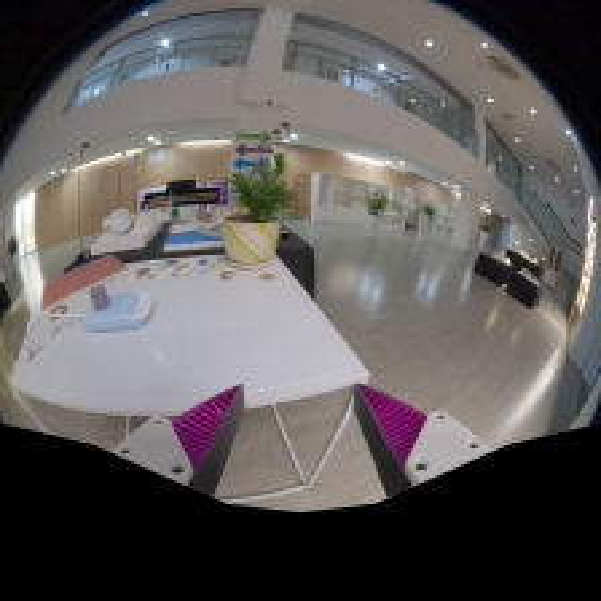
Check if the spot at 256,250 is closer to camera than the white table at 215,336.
No
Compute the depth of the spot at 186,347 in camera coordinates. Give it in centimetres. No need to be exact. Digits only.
37
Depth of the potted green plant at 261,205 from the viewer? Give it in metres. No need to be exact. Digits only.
0.62
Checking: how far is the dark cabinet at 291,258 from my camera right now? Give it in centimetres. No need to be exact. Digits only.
98
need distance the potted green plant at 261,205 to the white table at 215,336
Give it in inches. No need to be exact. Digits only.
16
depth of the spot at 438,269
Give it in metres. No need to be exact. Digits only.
3.83
